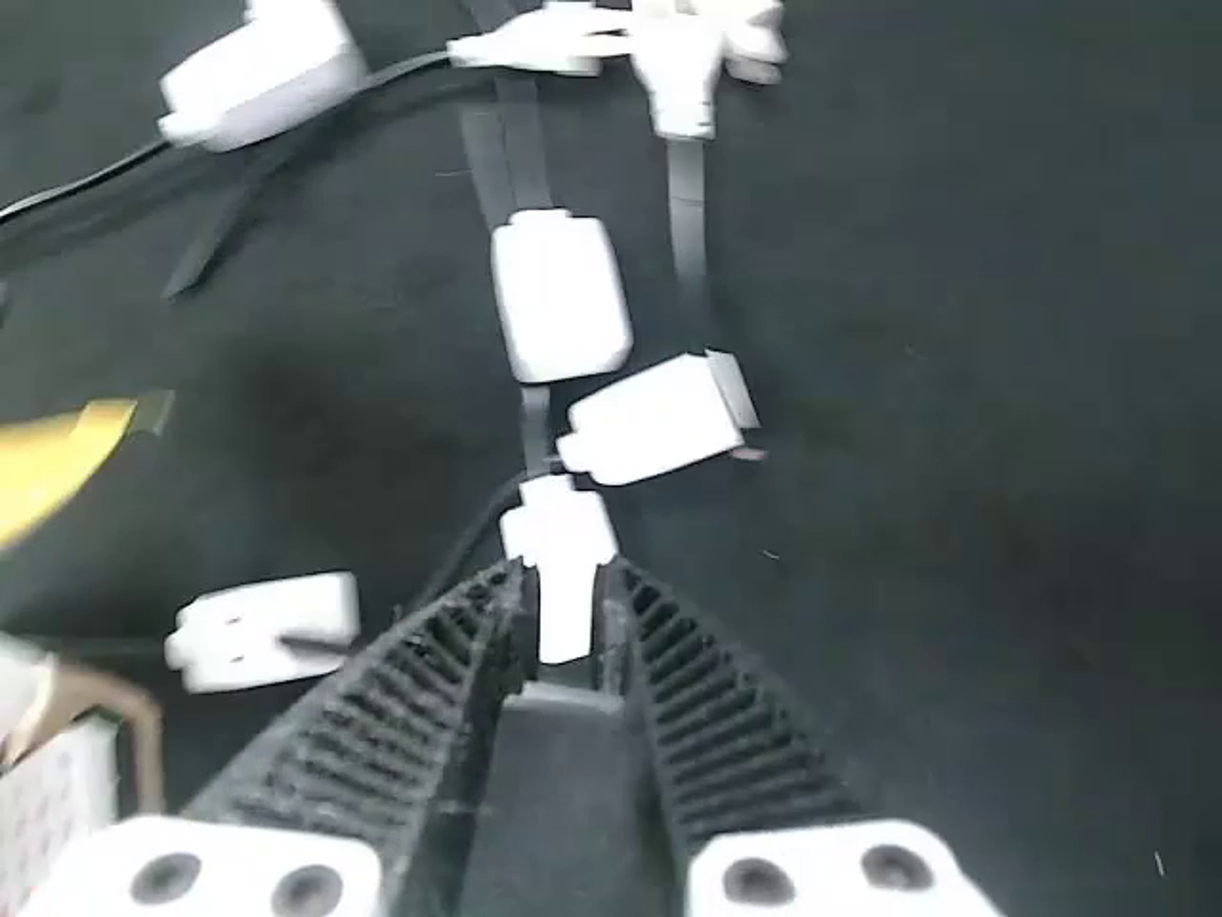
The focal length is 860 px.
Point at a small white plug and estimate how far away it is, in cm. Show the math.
Pixel: (676, 48)
Edges: (638, 76), (716, 76)
Size in pixels = 716 - 638 = 78 px
Actual size ~ 2.6 cm
Depth = focal length * actual size / size in pixels = 860 * 2.6 / 78 = 28.7 cm
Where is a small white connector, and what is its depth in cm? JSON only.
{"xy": [291, 65], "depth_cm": 28.7}
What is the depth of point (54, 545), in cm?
29.9
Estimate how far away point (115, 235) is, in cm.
30.2
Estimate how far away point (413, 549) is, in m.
0.29
